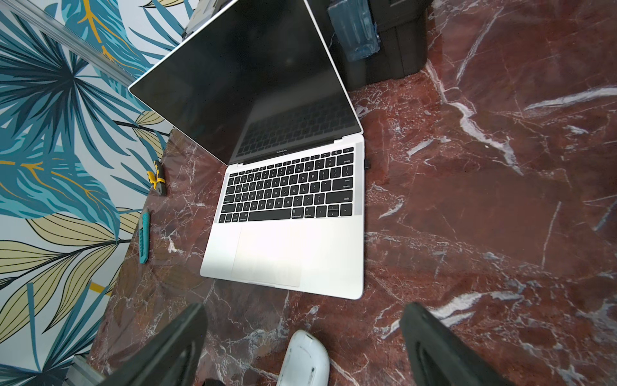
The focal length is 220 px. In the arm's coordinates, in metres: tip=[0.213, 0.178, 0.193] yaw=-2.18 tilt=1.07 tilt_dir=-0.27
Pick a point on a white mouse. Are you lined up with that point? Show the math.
White mouse: pixel (305, 361)
Going straight down, the gripper lands at: (393, 317)
Gap right in the image ≈ -0.093 m
Gap up in the image ≈ -0.041 m
Image right, in the arm's axes = (cos(yaw), sin(yaw)) = (cos(-2.18), sin(-2.18)) = (-0.572, -0.820)
Image up, in the arm's axes = (-sin(yaw), cos(yaw)) = (0.820, -0.572)
Move = gap right * image right + gap up * image up = -0.093 * (-0.572, -0.820) + (-0.041) * (0.820, -0.572) = (0.020, 0.100) m
New position = tip + move = (0.213, 0.178) + (0.020, 0.100) = (0.233, 0.278) m
Length of the move = sqrt(0.020^2 + 0.100^2) = 0.102 m
Lined up (within 0.02 m)? 0.102 >= 0.02, so no
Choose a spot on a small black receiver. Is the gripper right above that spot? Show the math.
Small black receiver: pixel (366, 164)
Going straight down, the gripper lands at: (393, 317)
Gap right in the image ≈ -0.001 m
Gap up in the image ≈ 0.178 m
Image right, in the arm's axes = (cos(yaw), sin(yaw)) = (cos(-2.18), sin(-2.18)) = (-0.572, -0.820)
Image up, in the arm's axes = (-sin(yaw), cos(yaw)) = (0.820, -0.572)
Move = gap right * image right + gap up * image up = -0.001 * (-0.572, -0.820) + 0.178 * (0.820, -0.572) = (0.147, -0.101) m
New position = tip + move = (0.213, 0.178) + (0.147, -0.101) = (0.360, 0.077) m
Length of the move = sqrt(0.147^2 + (-0.101)^2) = 0.178 m
Lined up (within 0.02 m)? 0.178 >= 0.02, so no
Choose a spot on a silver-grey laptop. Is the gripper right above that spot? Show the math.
Silver-grey laptop: pixel (283, 254)
Going straight down, the gripper lands at: (393, 317)
Gap right in the image ≈ -0.138 m
Gap up in the image ≈ 0.074 m
Image right, in the arm's axes = (cos(yaw), sin(yaw)) = (cos(-2.18), sin(-2.18)) = (-0.572, -0.820)
Image up, in the arm's axes = (-sin(yaw), cos(yaw)) = (0.820, -0.572)
Move = gap right * image right + gap up * image up = -0.138 * (-0.572, -0.820) + 0.074 * (0.820, -0.572) = (0.140, 0.071) m
New position = tip + move = (0.213, 0.178) + (0.140, 0.071) = (0.353, 0.249) m
Length of the move = sqrt(0.140^2 + 0.071^2) = 0.157 m
Lined up (within 0.02 m)? 0.157 >= 0.02, so no
